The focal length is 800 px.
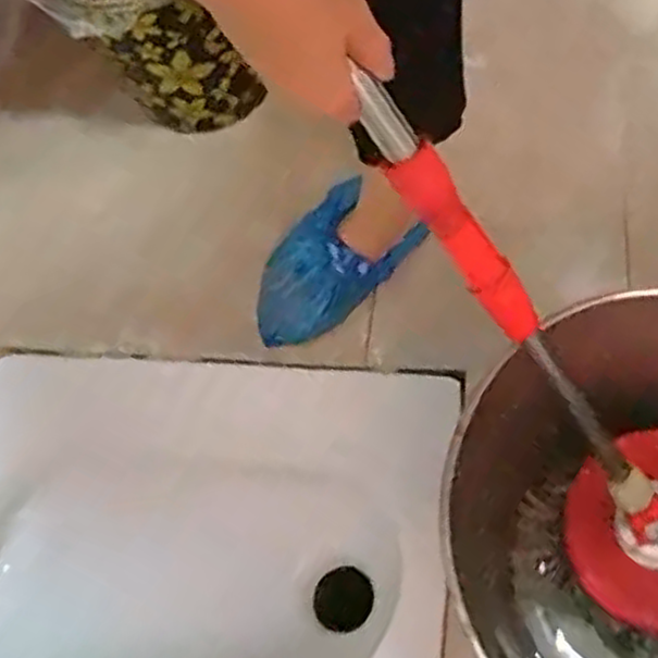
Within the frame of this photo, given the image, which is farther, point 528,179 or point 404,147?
point 528,179

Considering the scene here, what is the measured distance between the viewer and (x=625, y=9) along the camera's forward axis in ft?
3.512

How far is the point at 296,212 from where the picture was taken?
40.27 inches

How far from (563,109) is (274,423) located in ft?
1.852

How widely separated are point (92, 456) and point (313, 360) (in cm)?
27.0

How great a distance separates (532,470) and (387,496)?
0.265m

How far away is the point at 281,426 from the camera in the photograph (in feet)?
3.349

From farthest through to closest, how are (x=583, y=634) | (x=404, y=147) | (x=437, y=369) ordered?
(x=437, y=369)
(x=583, y=634)
(x=404, y=147)

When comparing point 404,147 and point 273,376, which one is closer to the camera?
point 404,147

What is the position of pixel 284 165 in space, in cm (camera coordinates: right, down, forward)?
(-5.3, -21.2, 102.9)

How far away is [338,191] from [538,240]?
268mm

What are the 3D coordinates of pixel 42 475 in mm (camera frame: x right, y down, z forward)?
(-301, 153, 966)

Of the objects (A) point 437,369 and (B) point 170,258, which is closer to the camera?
(A) point 437,369

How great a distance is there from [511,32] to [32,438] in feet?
2.618

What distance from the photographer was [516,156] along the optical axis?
3.402 feet

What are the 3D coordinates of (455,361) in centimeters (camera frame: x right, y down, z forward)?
(14.6, 3.5, 90.2)

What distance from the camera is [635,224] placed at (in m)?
0.947

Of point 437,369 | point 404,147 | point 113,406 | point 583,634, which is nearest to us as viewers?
point 404,147

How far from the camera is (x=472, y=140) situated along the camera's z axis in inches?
41.51

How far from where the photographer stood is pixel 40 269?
3.493ft

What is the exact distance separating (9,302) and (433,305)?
514 mm

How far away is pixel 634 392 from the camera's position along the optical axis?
69.0 cm

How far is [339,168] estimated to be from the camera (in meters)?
1.020
